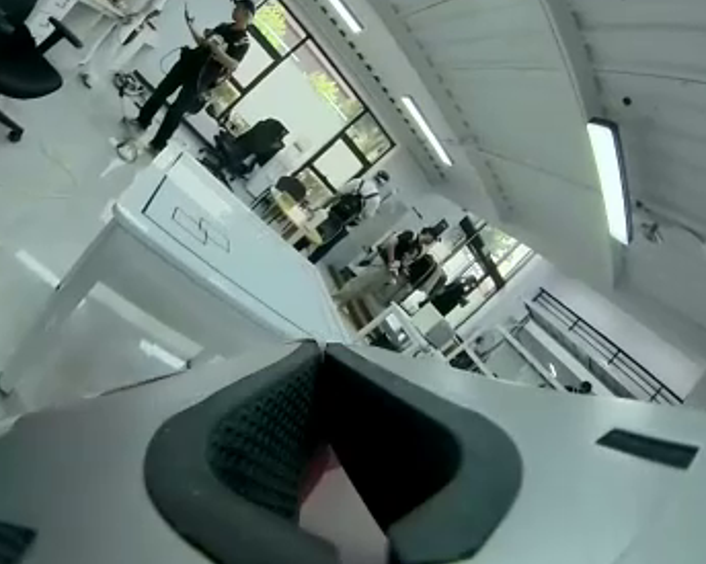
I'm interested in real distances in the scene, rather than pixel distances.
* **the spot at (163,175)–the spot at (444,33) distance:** 10.6 feet
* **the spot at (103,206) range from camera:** 5.3 feet
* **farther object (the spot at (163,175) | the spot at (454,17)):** the spot at (454,17)
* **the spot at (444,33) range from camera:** 8.3 feet
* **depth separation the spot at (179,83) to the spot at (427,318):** 3.4 feet
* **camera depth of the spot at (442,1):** 6.9 feet
